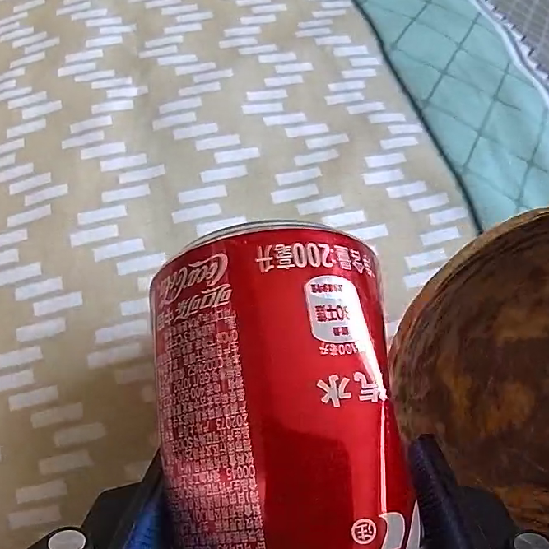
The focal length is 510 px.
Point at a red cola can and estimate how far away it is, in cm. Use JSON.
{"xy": [299, 547], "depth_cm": 7.6}
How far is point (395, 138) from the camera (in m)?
0.179
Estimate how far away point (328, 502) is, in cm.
7.8
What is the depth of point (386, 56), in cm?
19.4
